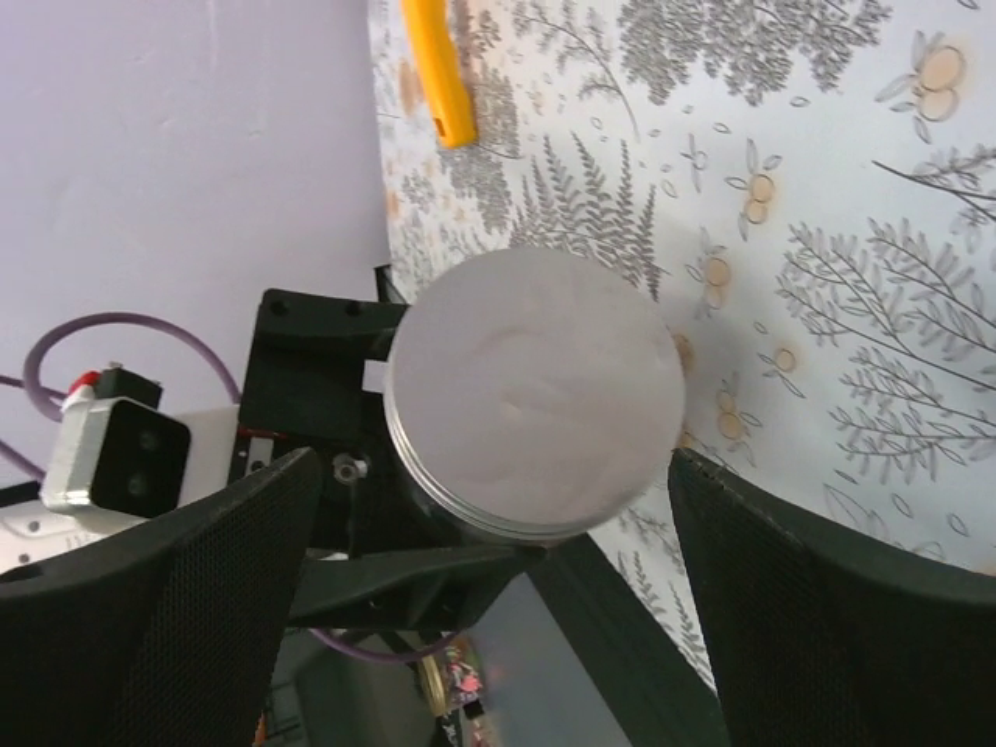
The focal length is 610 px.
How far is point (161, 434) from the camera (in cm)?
23.9
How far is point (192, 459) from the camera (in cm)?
25.1
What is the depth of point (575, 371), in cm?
17.0
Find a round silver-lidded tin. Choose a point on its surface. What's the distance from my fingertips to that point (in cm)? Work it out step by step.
Where the fingertips would meet: pixel (492, 459), depth ≈ 14.9 cm
Round silver-lidded tin: pixel (534, 385), depth ≈ 16.7 cm
Ahead = object depth - fingertip depth = 16.7 - 14.9 = 1.8 cm
Right of the fingertips ≈ 1.1 cm
Down from the fingertips ≈ -1.8 cm
Distance = sqrt(ahead^2 + right^2 + down^2) = sqrt(1.8^2 + 1.1^2 + (-1.8)^2) = 2.8 cm
